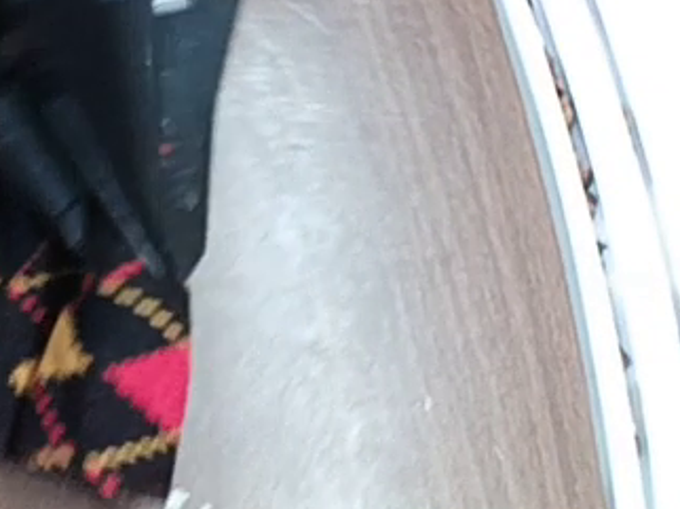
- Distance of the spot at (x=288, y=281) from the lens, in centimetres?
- I'd estimate 17.8 cm.
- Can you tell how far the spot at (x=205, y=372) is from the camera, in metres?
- Close to 0.165 m.
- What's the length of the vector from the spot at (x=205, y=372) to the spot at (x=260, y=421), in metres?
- Roughly 0.018 m.
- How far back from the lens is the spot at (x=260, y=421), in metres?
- Depth: 0.167 m.
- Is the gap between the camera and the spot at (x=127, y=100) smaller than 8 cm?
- no
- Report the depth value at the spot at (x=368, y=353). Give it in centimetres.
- That's 18.2 cm.
